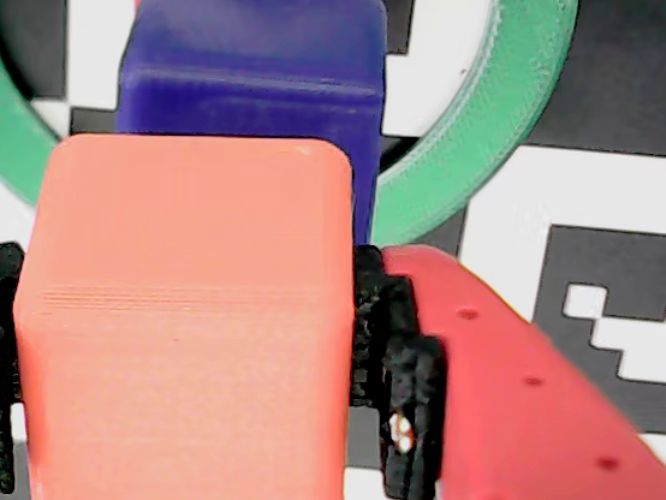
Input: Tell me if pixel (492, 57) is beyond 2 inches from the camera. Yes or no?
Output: yes
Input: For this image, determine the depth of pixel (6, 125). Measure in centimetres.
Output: ~10 centimetres
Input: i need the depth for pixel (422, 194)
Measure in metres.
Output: ~0.10 metres
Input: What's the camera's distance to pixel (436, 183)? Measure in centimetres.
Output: ~10 centimetres
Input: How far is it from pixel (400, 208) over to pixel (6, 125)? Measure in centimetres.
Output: ~5 centimetres
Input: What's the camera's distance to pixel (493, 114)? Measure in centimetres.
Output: ~9 centimetres
